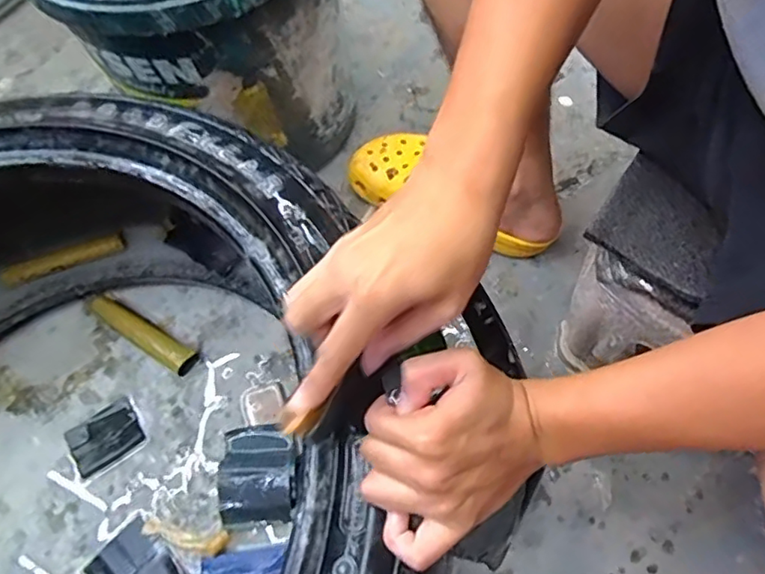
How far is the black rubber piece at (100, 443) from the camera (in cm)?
62.1
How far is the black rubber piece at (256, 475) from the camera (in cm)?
58.4
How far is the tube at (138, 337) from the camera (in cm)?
66.2
